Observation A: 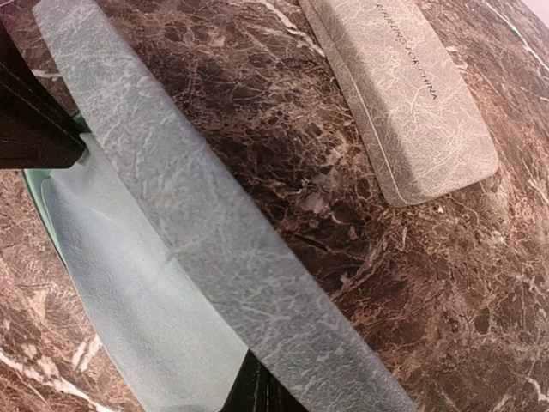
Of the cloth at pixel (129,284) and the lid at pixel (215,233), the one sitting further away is the cloth.
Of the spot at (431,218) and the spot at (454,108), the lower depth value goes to the spot at (454,108).
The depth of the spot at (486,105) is 175 mm.
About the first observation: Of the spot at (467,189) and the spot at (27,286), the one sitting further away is the spot at (467,189).
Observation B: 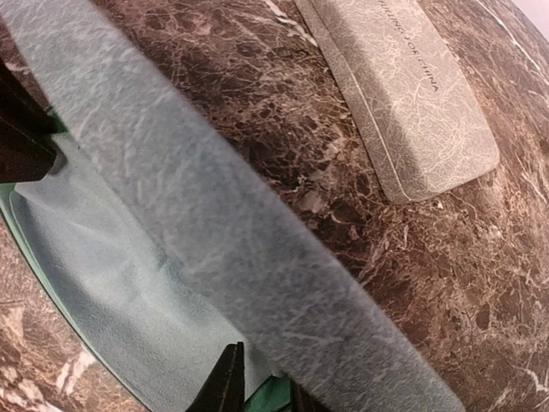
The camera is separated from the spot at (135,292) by 104 mm.
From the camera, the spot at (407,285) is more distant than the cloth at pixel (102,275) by 31 mm.
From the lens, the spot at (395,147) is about 118 mm away.
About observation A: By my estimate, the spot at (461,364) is 134 mm from the camera.
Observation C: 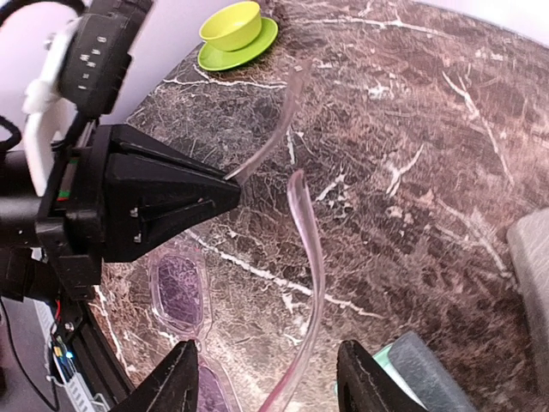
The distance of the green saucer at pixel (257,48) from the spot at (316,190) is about 280 mm.
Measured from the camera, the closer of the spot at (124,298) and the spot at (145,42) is the spot at (124,298).
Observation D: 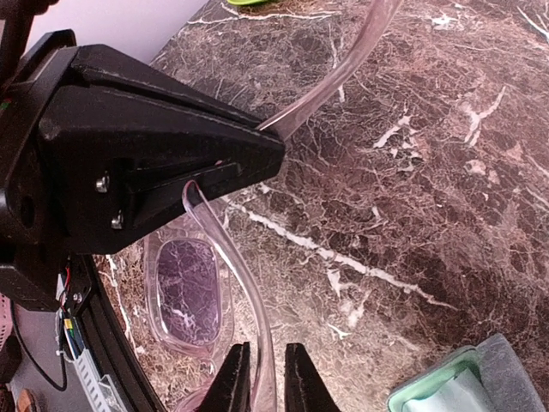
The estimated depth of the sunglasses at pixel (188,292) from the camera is 249 mm.
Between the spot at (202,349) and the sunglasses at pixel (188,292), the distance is 53 mm.
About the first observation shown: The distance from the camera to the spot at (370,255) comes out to 140 mm.
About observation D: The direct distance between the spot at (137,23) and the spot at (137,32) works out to 16 mm.
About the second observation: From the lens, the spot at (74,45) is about 37 mm away.
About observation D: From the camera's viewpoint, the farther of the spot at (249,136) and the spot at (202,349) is the spot at (202,349).
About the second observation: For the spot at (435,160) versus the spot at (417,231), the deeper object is the spot at (417,231).
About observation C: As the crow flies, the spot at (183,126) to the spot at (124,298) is 262 mm.
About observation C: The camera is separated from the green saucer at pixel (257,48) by 430 mm.
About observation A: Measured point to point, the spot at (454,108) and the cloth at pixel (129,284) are 177 mm apart.
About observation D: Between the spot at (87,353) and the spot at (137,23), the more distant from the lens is the spot at (137,23).
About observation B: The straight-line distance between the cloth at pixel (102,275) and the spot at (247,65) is 119 mm.
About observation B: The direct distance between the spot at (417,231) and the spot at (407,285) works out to 29 mm.
